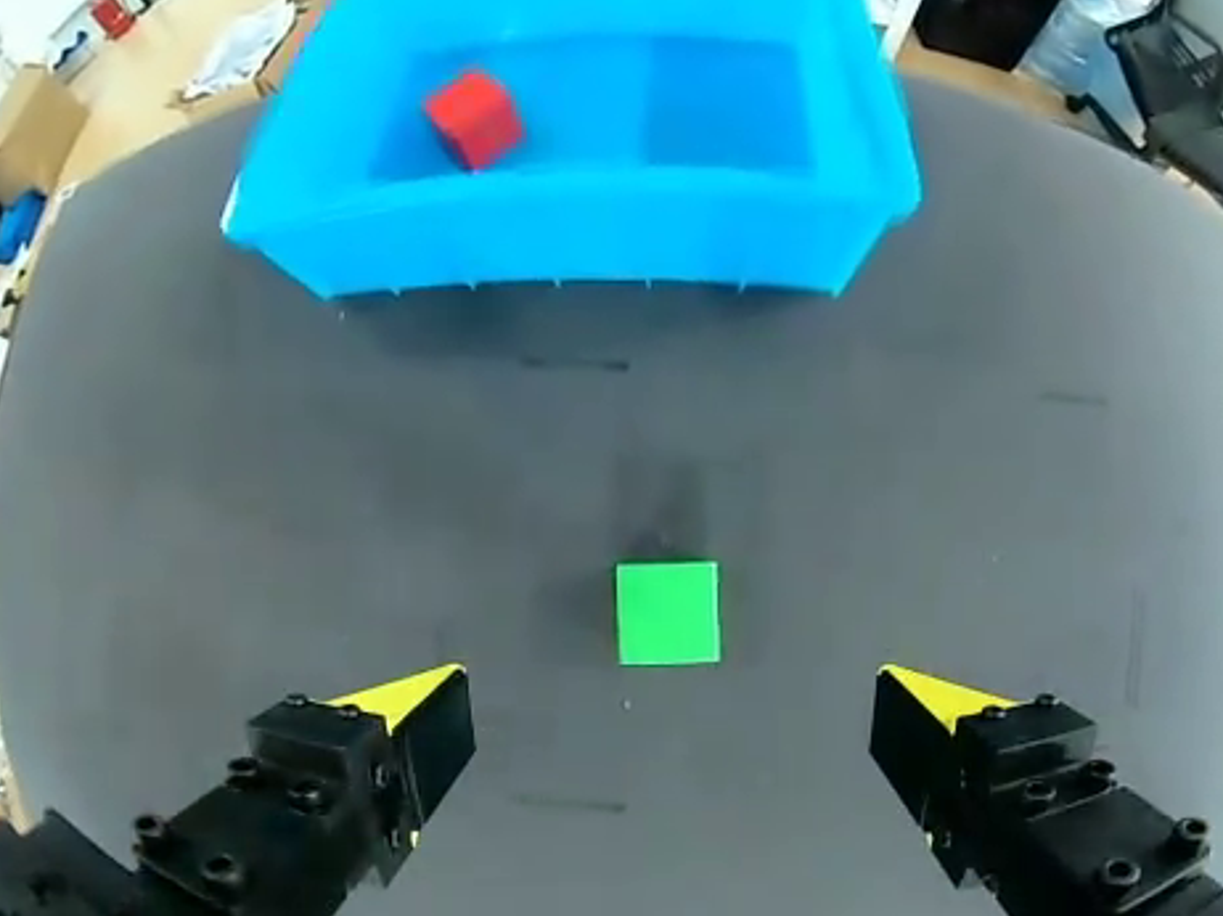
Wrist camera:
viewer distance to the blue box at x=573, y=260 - 18 cm
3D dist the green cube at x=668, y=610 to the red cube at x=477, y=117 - 19 cm
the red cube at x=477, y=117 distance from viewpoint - 17 cm
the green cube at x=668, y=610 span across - 3 cm
